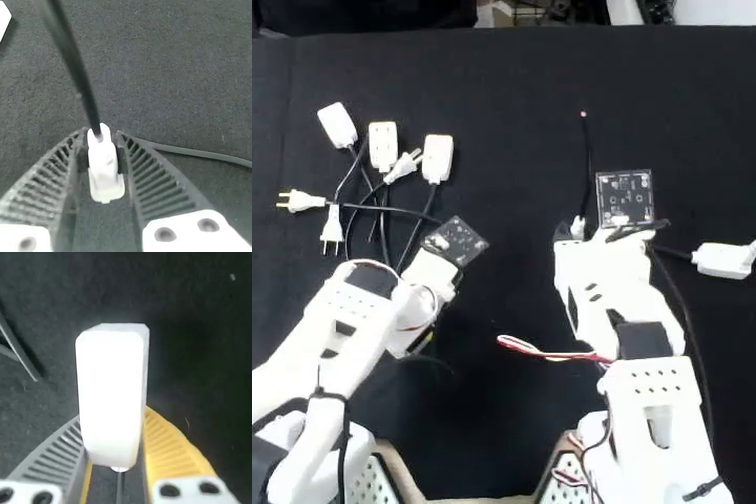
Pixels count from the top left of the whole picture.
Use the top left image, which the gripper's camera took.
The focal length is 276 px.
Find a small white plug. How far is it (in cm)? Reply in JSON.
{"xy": [103, 173], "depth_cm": 12.0}
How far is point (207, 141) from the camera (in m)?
0.211
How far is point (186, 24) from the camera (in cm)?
25.9
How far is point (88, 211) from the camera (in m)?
0.191
